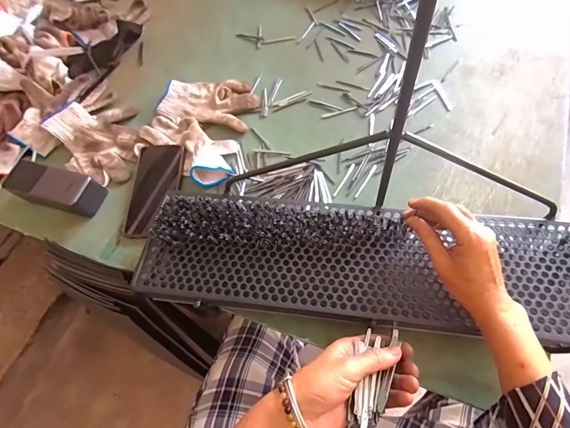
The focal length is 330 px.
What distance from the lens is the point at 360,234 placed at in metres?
0.406

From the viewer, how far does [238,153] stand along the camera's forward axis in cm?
57.5

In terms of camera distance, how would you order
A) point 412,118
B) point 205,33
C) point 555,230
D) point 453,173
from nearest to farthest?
point 555,230
point 453,173
point 412,118
point 205,33

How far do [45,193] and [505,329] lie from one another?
0.636 metres

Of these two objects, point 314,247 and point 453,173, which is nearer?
point 314,247

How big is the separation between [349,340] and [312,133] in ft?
1.184

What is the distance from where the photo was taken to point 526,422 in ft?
0.857

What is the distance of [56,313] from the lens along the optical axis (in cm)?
108.5

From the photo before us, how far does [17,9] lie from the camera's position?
73.2 cm

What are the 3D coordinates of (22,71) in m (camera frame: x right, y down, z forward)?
(-0.490, -0.270, 0.681)

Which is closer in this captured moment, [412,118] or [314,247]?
[314,247]

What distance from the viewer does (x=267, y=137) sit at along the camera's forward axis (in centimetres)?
58.1

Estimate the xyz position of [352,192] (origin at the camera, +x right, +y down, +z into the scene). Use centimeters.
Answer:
(11.0, -3.5, 51.1)

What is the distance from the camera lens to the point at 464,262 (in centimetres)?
29.8

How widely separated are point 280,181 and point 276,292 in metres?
0.201

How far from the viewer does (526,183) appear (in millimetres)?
468

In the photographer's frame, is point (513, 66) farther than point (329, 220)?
Yes

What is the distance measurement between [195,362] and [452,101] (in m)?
0.614

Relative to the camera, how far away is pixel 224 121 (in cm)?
59.3

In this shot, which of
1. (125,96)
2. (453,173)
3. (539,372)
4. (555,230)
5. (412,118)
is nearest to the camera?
(539,372)

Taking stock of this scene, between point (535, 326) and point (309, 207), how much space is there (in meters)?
0.294

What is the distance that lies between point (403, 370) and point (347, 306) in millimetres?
91

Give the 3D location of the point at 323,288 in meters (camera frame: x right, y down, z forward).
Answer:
(0.048, 0.089, 0.389)
